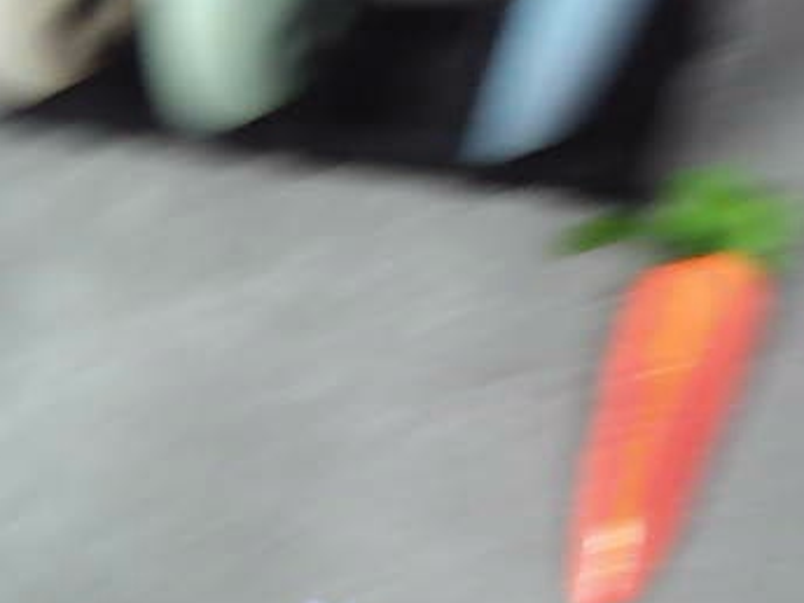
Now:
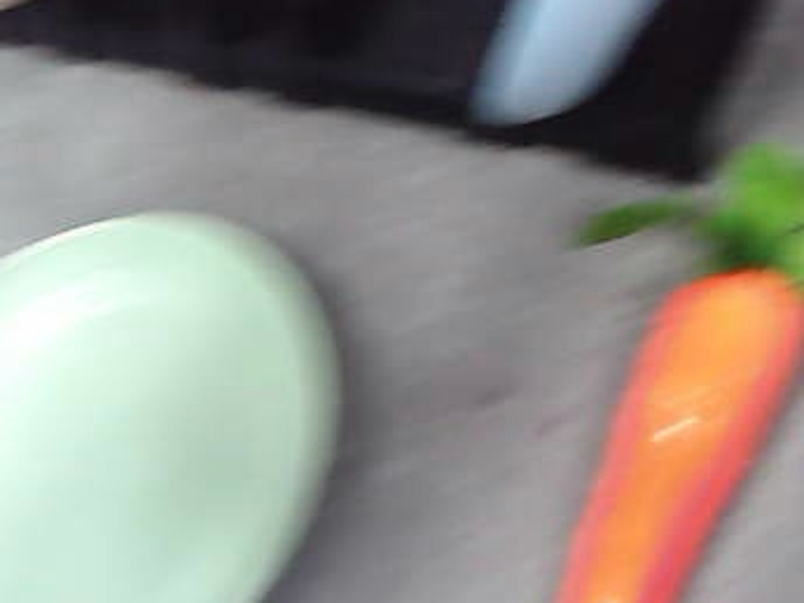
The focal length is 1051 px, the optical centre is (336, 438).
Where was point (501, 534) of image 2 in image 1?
[515, 480]
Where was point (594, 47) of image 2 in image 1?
[572, 88]
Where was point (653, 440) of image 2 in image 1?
[649, 384]
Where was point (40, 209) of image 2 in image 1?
[86, 257]
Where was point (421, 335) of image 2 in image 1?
[433, 334]
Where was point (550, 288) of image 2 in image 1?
[539, 292]
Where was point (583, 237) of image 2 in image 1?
[561, 250]
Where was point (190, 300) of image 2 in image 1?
[228, 319]
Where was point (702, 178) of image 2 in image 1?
[655, 203]
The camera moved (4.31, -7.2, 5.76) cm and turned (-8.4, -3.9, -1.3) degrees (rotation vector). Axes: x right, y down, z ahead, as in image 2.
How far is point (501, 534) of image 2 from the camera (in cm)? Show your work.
Same point in image 1: (515, 480)
Lens distortion: small
With the camera's turn undone = (515, 480) rotated by (8.4, 3.9, 1.3) degrees = (591, 330)
Shift in y = 330 - 534 = -204 px
Pixels from centre = 330 - 438 = -108 px
Depth = (focal length * move down - pixels from centre * move ahead) / shift = (1051 * (-7.2) - (-108) * 5.76) / (-204) = (-7567.2 - (-622.08)) / (-204) = -6945.12 / (-204) = 34.0 cm
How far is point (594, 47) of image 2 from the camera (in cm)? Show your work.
Same point in image 1: (572, 88)
Lens distortion: small
With the camera's turn undone = (572, 88) rotated by (8.4, 3.9, 1.3) degrees = (677, -95)
Shift in y = -95 - 47 = -142 px
Pixels from centre = -95 - 438 = -533 px
Depth = (focal length * move down - pixels from centre * move ahead) / shift = (1051 * (-7.2) - (-533) * 5.76) / (-142) = (-7567.2 - (-3070.08)) / (-142) = -4497.12 / (-142) = 31.7 cm
